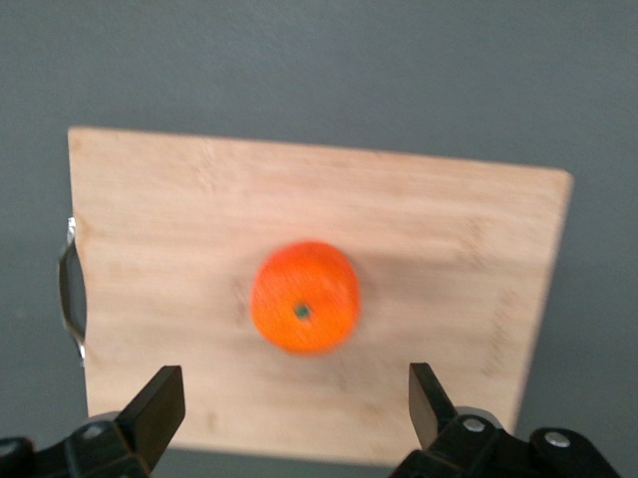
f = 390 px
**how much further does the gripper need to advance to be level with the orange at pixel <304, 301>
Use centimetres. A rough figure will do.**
5 cm

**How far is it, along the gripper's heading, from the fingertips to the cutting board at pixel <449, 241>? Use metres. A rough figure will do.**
0.10 m

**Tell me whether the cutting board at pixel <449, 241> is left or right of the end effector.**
right

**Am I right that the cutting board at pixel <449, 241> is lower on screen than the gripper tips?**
no

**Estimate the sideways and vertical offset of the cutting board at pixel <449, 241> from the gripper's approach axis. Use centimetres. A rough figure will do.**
right: 10 cm and up: 5 cm

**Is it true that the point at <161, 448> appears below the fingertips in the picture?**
yes

